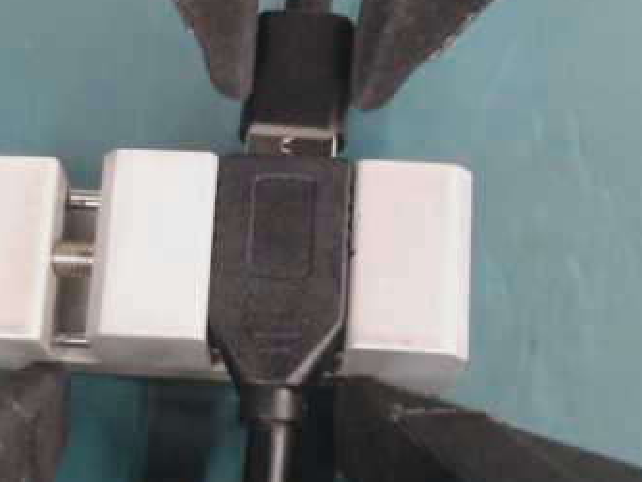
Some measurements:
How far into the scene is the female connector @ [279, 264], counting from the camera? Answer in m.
around 0.157m
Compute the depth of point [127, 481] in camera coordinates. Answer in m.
around 0.163m
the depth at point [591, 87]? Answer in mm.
around 192mm
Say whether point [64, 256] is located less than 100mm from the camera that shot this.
no
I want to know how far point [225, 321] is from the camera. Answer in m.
around 0.155m
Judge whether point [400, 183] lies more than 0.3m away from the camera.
no
